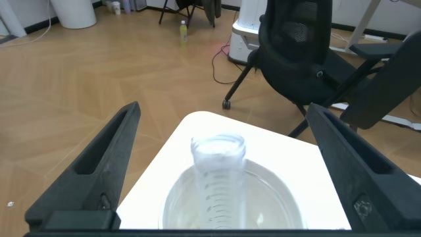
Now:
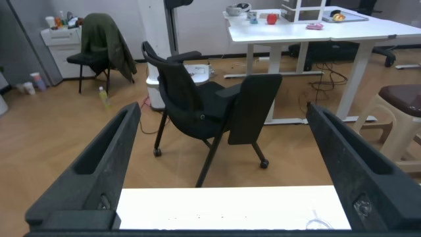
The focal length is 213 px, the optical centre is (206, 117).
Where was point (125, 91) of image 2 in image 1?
[204, 33]
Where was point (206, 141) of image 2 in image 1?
[303, 108]
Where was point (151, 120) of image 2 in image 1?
[226, 70]
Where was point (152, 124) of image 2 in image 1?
[226, 74]
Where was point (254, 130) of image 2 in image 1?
[380, 112]
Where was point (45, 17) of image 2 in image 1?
out of view
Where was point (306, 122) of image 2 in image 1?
[416, 127]
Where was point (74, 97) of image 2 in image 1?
[153, 27]
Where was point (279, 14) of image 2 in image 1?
out of view
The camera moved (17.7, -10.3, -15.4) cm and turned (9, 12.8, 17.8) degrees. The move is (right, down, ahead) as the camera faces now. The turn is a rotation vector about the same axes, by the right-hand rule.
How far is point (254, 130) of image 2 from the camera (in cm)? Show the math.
In image 1: (380, 112)
Lens distortion: small
With the camera's turn undone = (380, 112) rotated by (-9, -12.8, -17.8) degrees = (308, 105)
Disparity in x = 308 - 254 = 54 px
Pixels from centre = 308 - 206 = 102 px
Depth = (focal length * move right - pixels from centre * move ahead) / disparity = (213 * 17.7 - 102 * (-15.4)) / 54 = (3770.1 - (-1570.8)) / 54 = 5340.9 / 54 = 98.9 cm
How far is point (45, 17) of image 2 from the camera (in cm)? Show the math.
In image 1: out of view, so can't triangulate
Depth ~ 252.5 cm
